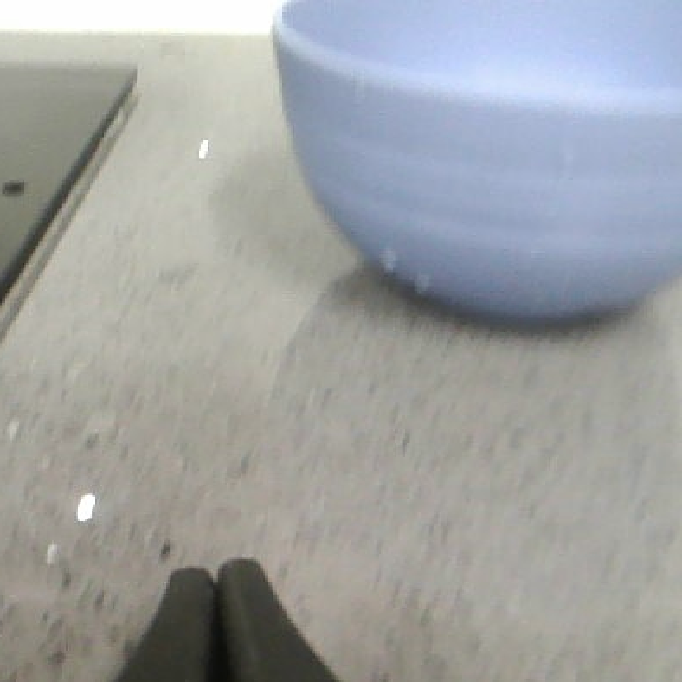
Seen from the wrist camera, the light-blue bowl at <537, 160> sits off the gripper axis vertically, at 5cm up.
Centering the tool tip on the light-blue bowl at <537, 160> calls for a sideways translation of 7cm right.
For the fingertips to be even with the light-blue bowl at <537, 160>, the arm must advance 9cm.
